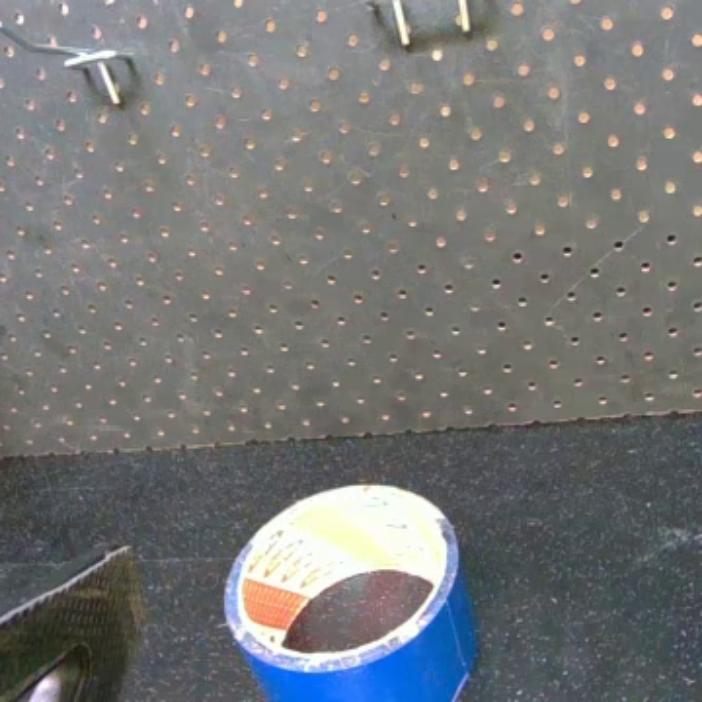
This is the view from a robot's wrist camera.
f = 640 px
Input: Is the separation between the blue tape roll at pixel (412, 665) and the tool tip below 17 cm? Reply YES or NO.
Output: YES
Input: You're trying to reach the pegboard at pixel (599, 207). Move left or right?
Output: right
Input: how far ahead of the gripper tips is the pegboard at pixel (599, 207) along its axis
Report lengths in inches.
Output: 9.4
